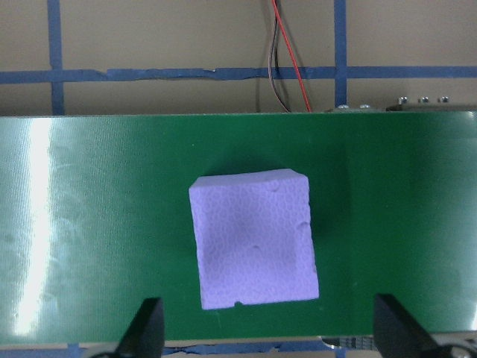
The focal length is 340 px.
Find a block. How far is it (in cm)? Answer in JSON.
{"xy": [252, 230], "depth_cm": 18.1}
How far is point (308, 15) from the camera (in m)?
0.29
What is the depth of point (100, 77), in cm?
28.5
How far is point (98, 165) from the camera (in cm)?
21.9
